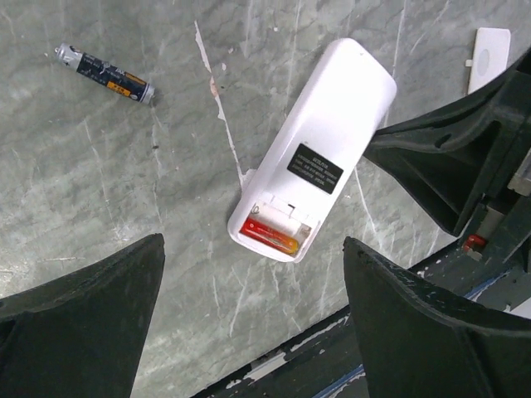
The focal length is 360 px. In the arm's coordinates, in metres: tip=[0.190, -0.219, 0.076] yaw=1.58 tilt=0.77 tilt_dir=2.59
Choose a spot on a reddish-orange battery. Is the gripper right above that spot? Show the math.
Reddish-orange battery: pixel (254, 228)
Spot straight below the gripper: (204, 205)
Error right in the image ≈ 0.026 m
Error up in the image ≈ -0.014 m
Image right, in the arm's axes = (cos(yaw), sin(yaw)) = (cos(1.58), sin(1.58)) = (-0.009, 1.000)
Image up, in the arm's axes = (-sin(yaw), cos(yaw)) = (-1.000, -0.009)
Move = error right × image right + error up × image up = 0.026 × (-0.009, 1.000) + (-0.014) × (-1.000, -0.009) = (0.014, 0.026) m
Goal = tip + move = (0.190, -0.219) + (0.014, 0.026) = (0.204, -0.193) m
Distance to move = √(0.014² + 0.026²) = 0.030 m
Lined up (within 0.02 m)? 0.030 ≥ 0.02, so no
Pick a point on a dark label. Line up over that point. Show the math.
Dark label: pixel (310, 166)
Spot straight below the gripper: (204, 205)
Error right in the image ≈ 0.058 m
Error up in the image ≈ 0.021 m
Image right, in the arm's axes = (cos(yaw), sin(yaw)) = (cos(1.58), sin(1.58)) = (-0.009, 1.000)
Image up, in the arm's axes = (-sin(yaw), cos(yaw)) = (-1.000, -0.009)
Move = error right × image right + error up × image up = 0.058 × (-0.009, 1.000) + 0.021 × (-1.000, -0.009) = (-0.022, 0.058) m
Goal = tip + move = (0.190, -0.219) + (-0.022, 0.058) = (0.168, -0.161) m
Distance to move = √((-0.022)² + 0.058²) = 0.062 m
Lined up to begin with (within 0.02 m)? 0.062 ≥ 0.02, so no
